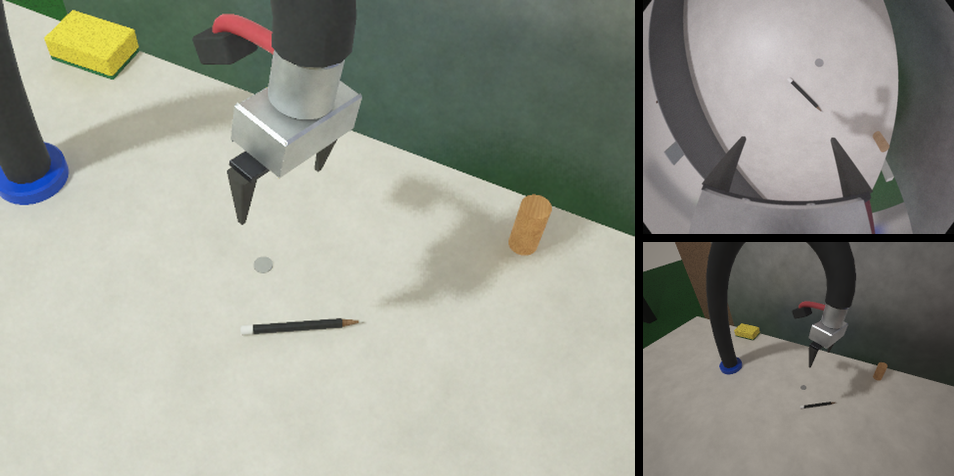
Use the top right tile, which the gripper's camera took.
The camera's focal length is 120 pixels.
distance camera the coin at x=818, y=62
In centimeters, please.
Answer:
26.7 centimeters or so.
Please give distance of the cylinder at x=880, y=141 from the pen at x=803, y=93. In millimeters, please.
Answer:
Somewhere around 272 millimeters.
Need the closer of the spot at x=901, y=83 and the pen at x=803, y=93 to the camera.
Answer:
I'd say the pen at x=803, y=93.
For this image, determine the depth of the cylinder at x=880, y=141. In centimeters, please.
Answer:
Roughly 28.7 centimeters.
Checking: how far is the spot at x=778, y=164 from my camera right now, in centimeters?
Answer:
It's 46.4 centimeters away.
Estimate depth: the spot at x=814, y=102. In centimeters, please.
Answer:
31.0 centimeters from the camera.
